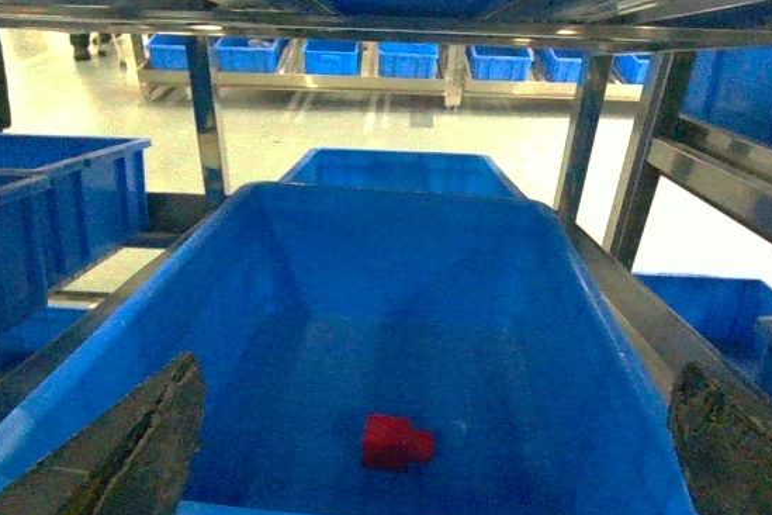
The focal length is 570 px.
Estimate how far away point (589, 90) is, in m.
0.965
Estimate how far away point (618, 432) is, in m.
0.323
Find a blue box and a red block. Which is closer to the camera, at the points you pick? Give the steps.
Blue box: pixel (404, 321), depth: about 66.4 cm
Red block: pixel (395, 441), depth: about 45.9 cm
Compare the depths: 45.9 < 66.4
Answer: red block
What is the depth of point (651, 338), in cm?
66.7
